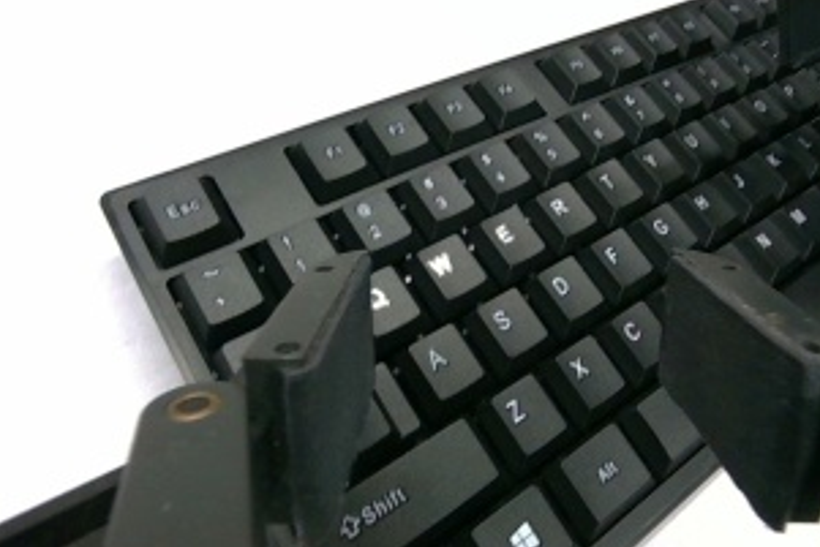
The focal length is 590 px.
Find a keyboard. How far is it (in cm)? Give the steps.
Location: (521, 183)
Edge pixels: (539, 50), (689, 497)
Span in the image = sqrt((689 - 539)^2 + (497 - 50)^2) = 471 px
Real span ≈ 13.7 cm
Depth = focal length * real span / span in the image = 590 * 13.7 / 471 = 17.2 cm
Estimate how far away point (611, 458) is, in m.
0.131
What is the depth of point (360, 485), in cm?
11.5
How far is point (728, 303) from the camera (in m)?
0.081
